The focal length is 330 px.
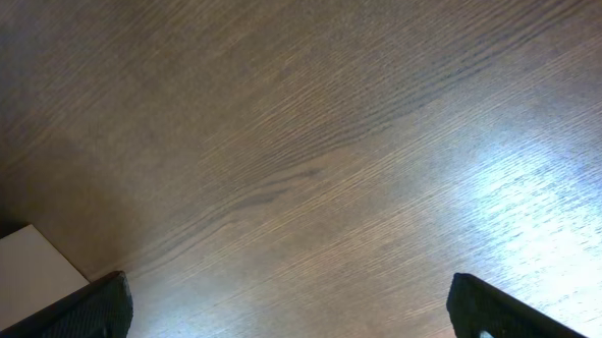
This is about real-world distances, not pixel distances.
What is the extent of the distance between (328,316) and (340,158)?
0.177 metres

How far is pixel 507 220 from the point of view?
1.006 feet

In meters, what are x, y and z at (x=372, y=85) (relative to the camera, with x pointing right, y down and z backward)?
(0.060, -0.071, -0.281)

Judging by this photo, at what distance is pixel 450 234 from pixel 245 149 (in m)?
0.210

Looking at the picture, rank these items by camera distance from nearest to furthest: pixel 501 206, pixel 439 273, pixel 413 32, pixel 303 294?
pixel 413 32 → pixel 501 206 → pixel 439 273 → pixel 303 294

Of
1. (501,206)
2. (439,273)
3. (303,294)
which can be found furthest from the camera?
(303,294)

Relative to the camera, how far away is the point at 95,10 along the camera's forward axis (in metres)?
0.282

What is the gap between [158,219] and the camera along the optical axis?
0.341 meters

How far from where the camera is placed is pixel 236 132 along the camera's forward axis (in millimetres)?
305

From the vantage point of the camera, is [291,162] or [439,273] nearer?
[291,162]

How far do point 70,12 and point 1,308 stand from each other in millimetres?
266

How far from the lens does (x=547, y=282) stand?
1.057ft

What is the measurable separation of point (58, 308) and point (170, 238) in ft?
0.969

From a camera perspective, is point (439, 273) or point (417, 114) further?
point (439, 273)

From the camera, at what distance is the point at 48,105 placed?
1.027ft

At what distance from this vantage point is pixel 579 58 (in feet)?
0.858

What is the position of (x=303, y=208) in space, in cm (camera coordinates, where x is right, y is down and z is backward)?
(0.2, 3.8, -32.2)

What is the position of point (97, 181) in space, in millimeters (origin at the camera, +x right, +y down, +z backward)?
(-210, 13, -334)

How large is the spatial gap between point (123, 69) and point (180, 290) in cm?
23.9

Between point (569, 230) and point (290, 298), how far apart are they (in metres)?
0.274

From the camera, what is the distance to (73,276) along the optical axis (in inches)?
14.36

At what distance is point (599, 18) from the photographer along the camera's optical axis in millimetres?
252

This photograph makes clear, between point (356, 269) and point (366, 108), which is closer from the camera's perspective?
point (366, 108)
